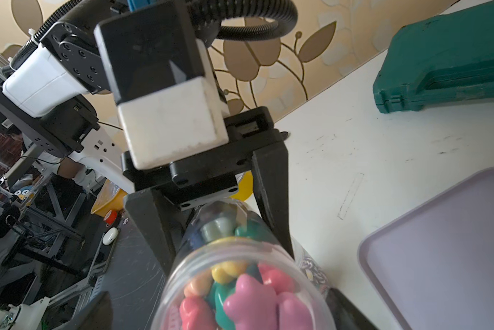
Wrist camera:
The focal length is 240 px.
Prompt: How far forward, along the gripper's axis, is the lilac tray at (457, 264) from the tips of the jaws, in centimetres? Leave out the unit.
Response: 14.5

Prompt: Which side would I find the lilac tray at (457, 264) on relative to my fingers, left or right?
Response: right

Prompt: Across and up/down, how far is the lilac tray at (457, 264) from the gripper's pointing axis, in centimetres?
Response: right 28.4, down 13.3

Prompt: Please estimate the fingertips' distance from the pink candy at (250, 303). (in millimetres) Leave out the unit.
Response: 18

